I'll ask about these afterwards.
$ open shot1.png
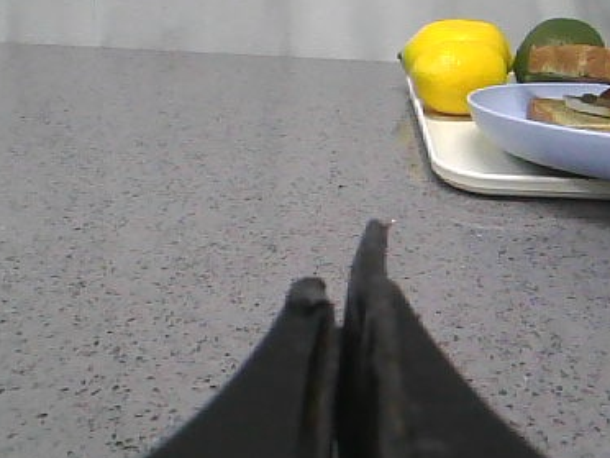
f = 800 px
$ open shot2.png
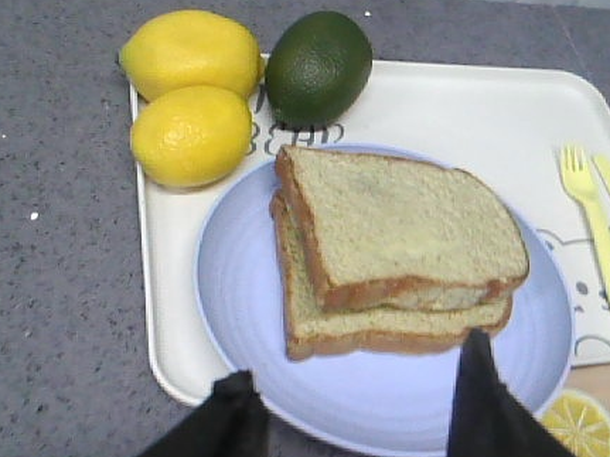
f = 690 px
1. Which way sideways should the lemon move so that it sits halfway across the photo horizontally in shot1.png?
left
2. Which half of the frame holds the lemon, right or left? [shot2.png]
left
